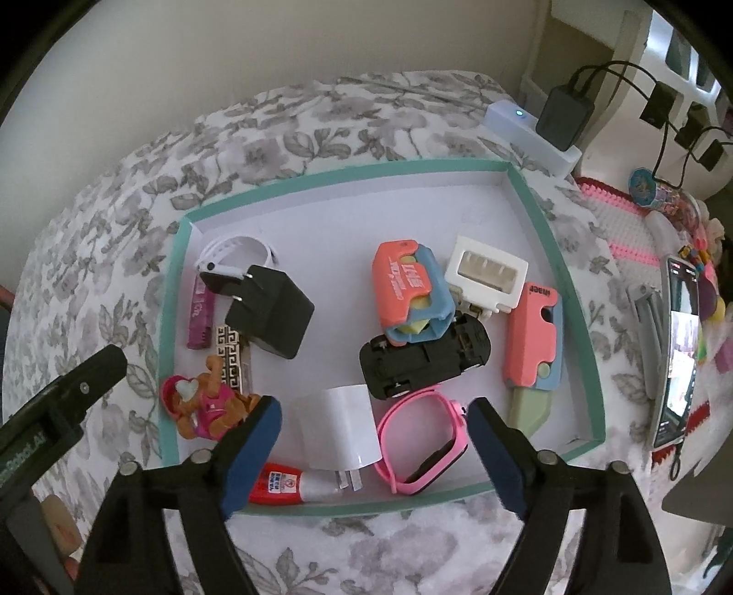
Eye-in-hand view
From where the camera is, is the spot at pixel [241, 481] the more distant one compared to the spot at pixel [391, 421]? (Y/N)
N

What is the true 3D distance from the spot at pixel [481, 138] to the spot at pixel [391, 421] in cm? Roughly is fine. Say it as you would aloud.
Thirty centimetres

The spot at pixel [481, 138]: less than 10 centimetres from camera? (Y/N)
N

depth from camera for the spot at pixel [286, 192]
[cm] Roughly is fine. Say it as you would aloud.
Twenty-one centimetres

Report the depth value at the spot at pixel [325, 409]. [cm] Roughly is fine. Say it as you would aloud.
Thirteen centimetres

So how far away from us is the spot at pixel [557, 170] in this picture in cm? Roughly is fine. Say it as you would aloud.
Twenty-three centimetres

